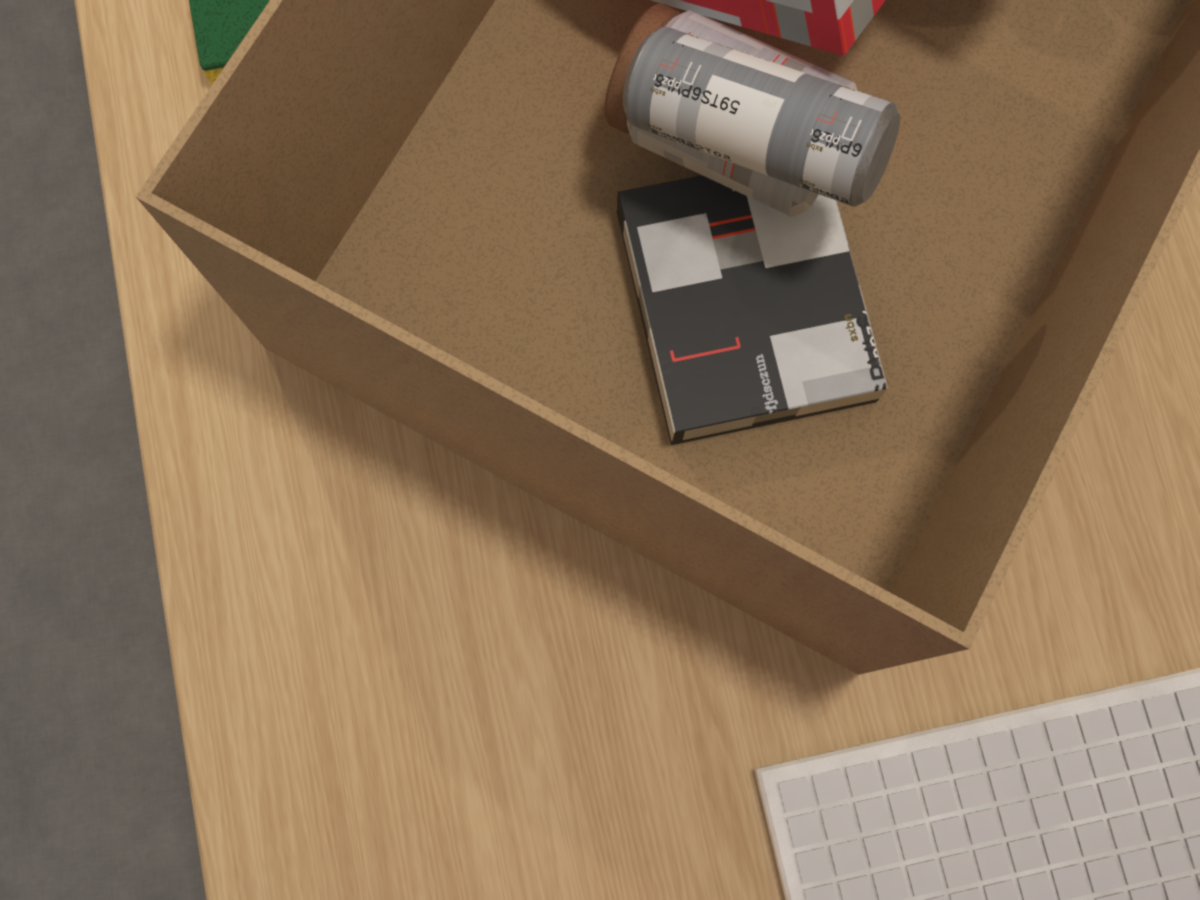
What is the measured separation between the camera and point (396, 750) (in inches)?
28.00

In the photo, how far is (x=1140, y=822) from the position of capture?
27.17 inches

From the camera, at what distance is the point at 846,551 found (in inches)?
28.88

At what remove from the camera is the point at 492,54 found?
80.3 cm

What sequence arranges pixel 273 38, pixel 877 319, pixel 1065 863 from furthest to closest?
pixel 877 319 → pixel 1065 863 → pixel 273 38

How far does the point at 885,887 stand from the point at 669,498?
0.282 m

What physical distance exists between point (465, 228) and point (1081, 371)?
1.260ft

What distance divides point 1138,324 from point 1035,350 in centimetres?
12.3

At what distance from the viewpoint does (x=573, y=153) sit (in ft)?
2.587

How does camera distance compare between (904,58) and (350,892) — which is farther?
(904,58)

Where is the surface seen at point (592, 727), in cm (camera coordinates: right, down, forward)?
(-0.4, 15.7, 71.4)

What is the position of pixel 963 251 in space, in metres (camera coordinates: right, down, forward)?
(0.223, -0.122, 0.775)

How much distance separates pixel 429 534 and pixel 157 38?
0.369m

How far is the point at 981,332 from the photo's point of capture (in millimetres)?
763

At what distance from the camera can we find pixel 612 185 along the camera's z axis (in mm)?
784

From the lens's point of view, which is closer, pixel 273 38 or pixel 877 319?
pixel 273 38

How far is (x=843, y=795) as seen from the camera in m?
0.690
